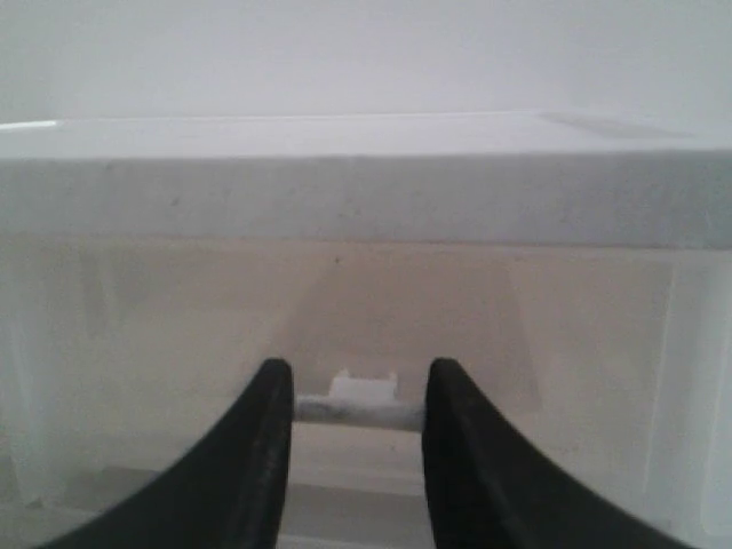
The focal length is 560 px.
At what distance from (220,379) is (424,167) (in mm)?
77

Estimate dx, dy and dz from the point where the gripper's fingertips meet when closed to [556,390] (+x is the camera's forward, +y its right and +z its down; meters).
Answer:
(0.010, 0.045, 0.000)

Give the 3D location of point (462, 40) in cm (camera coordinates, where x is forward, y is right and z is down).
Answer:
(32.8, 5.7, -12.2)

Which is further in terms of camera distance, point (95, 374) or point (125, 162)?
point (95, 374)

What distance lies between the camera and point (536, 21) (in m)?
0.318

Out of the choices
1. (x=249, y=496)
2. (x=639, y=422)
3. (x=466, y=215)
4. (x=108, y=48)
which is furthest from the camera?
(x=108, y=48)

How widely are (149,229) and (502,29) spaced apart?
268mm

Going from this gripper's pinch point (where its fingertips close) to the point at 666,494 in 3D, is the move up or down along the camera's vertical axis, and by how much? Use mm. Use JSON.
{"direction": "down", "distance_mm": 25}

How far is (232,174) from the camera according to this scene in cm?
11.2

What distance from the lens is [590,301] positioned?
12.0 centimetres

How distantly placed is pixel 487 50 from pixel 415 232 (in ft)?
0.833

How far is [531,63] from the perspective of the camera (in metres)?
0.325

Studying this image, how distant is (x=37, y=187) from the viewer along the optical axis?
0.121m

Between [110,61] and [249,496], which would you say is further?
[110,61]

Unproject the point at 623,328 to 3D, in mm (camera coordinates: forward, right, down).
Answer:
(122, 56, 17)

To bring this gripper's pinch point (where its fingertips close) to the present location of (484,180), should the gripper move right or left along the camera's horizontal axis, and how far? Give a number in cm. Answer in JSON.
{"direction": "right", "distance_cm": 2.3}

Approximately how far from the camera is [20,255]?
0.130 meters

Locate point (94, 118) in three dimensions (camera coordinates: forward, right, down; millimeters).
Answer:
(391, -186, -91)

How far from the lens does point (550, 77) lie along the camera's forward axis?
325 mm

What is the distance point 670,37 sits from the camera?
0.308 m

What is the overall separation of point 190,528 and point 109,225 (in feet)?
0.250

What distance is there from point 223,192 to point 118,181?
2.3cm

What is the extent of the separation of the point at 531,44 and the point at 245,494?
0.312 m

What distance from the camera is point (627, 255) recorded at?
108 millimetres

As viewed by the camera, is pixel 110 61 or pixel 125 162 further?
pixel 110 61

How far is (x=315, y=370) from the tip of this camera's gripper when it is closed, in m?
0.021

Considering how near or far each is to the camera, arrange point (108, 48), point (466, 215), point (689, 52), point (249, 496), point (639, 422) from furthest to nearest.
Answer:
point (108, 48)
point (689, 52)
point (639, 422)
point (466, 215)
point (249, 496)
